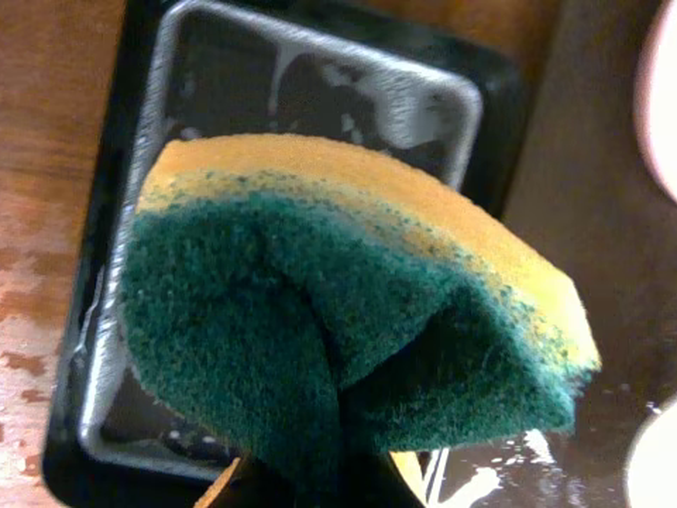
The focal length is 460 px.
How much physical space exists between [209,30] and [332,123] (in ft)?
0.261

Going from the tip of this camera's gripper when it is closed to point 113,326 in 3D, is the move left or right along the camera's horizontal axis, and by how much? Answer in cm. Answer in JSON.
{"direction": "left", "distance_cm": 12.2}

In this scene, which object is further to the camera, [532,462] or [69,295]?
[532,462]

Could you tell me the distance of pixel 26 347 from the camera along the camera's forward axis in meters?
0.247

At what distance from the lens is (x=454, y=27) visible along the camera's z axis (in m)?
0.256

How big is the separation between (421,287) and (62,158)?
0.237 metres

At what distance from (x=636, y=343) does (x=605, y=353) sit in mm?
22

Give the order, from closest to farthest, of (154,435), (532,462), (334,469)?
(334,469)
(154,435)
(532,462)

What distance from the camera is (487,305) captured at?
0.071 metres

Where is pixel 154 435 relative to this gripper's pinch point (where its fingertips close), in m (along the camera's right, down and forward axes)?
(-0.104, 0.072, 0.168)

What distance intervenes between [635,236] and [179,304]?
0.303 m

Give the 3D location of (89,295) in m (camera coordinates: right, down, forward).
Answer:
(-0.137, 0.023, 0.247)

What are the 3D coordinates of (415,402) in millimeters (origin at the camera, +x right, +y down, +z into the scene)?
(13, 24, 76)

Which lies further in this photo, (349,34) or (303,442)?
(349,34)

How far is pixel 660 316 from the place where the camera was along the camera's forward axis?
299 mm

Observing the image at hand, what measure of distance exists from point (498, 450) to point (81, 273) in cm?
27.5

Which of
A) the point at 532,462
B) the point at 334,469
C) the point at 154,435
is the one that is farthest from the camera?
the point at 532,462

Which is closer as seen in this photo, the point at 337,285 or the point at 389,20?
the point at 337,285

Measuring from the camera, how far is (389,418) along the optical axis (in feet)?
0.249

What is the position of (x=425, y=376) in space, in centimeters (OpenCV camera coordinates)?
(1.4, 2.0, 7.5)

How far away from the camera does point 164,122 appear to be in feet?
0.786

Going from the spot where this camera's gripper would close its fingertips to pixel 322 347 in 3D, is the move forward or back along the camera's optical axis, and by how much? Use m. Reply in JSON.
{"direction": "back", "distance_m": 0.022}

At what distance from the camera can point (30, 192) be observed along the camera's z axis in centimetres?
23.7

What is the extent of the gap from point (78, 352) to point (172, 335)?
0.219 meters

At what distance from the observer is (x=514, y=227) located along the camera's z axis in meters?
0.276

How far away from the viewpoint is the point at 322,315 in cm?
7.3

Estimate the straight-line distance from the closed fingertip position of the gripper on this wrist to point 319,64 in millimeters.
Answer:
203
